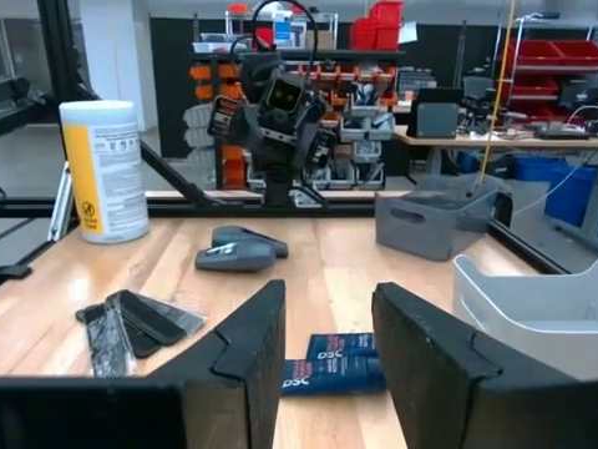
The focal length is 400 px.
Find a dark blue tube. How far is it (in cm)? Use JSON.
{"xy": [340, 374], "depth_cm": 33.3}
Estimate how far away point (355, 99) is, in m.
2.243
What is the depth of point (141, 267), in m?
0.564
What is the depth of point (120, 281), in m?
0.524
